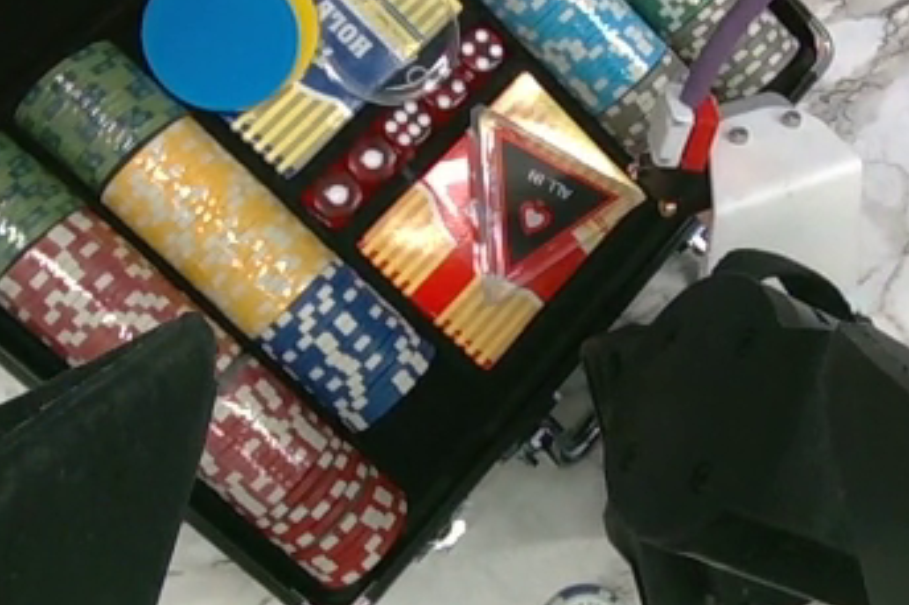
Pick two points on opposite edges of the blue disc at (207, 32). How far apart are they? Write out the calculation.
Real span ≈ 5.1 cm
Edges: (142, 22), (301, 47)
Apparent span = √((301 − 142)² + (47 − 22)²) = 161 px
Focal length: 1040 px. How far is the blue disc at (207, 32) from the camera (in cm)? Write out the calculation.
Distance from the camera = focal length × real span / apparent span = 1040 × 5.1 / 161 = 32.9 cm
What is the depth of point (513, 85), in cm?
38.5
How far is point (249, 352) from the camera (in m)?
0.34
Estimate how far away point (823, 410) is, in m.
0.18
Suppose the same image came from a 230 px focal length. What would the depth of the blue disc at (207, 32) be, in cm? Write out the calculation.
Distance from the camera = focal length × real span / apparent span = 230 × 5.1 / 161 = 7.3 cm
